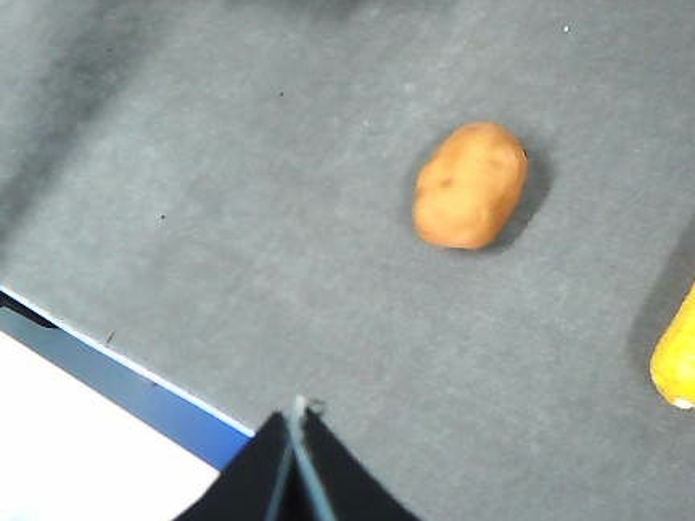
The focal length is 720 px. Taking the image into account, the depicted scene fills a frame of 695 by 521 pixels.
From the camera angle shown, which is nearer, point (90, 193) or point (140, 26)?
point (90, 193)

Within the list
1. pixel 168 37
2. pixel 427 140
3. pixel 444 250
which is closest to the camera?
pixel 444 250

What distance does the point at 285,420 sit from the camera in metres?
0.124

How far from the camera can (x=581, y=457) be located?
40.5 cm

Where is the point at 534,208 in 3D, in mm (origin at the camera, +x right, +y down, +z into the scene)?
(122, -34, 488)

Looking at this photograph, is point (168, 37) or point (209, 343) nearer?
point (209, 343)

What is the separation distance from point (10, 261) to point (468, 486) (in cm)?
42.5

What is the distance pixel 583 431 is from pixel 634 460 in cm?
2.9

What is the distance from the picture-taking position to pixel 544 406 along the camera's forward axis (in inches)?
16.69

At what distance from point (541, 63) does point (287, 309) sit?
0.257 meters

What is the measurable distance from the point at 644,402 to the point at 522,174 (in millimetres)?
153

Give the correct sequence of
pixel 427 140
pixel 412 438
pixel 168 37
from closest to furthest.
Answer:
pixel 412 438 → pixel 427 140 → pixel 168 37

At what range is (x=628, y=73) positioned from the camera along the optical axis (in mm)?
520

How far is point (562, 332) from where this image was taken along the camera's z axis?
1.452 feet

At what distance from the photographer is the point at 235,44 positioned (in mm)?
657

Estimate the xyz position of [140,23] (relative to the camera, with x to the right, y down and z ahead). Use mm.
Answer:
(-204, -234, 713)

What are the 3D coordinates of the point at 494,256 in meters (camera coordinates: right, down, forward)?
(0.095, -0.002, 0.479)

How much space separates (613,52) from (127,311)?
399 millimetres

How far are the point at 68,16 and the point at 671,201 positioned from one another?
2.007 ft

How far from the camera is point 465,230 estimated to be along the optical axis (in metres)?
0.452

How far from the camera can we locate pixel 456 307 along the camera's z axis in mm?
470

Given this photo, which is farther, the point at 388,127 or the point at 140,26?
the point at 140,26

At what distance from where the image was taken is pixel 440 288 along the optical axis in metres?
0.480
